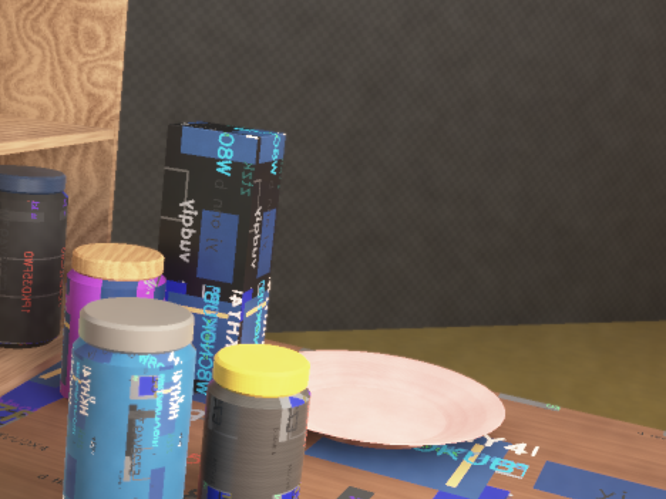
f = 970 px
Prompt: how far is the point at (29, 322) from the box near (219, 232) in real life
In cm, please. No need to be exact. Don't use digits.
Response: nineteen centimetres

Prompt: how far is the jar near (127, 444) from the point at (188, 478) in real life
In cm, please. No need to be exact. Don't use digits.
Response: eighteen centimetres

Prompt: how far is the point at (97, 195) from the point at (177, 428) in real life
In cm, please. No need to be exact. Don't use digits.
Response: forty-five centimetres

